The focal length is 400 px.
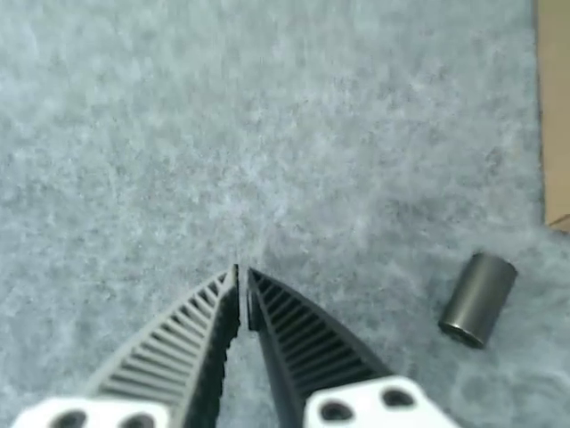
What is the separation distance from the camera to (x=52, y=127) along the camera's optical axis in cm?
17.9

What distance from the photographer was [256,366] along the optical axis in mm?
157

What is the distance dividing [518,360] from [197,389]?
0.141 metres

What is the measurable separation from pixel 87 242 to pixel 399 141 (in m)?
0.140

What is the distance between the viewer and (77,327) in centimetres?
16.0

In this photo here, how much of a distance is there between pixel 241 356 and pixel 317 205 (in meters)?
0.068

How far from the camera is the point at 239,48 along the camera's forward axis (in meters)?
0.189

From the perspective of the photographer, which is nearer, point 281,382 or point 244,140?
point 281,382

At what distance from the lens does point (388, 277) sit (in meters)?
0.166

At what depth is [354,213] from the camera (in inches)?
6.77

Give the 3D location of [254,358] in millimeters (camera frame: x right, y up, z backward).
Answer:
(-9, -57, -158)

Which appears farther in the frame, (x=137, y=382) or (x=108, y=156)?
(x=108, y=156)

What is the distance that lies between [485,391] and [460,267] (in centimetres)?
4.9

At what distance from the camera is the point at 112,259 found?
0.544 ft

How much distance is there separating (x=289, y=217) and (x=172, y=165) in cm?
5.5

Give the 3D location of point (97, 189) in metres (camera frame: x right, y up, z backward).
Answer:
(-0.076, 0.010, -0.172)

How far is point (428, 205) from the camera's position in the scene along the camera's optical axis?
17.4cm

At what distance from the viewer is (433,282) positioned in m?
0.167

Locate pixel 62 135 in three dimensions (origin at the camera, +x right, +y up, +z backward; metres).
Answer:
(-0.094, 0.034, -0.178)

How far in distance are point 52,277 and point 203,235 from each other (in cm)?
6.2

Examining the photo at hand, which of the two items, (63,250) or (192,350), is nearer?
(192,350)
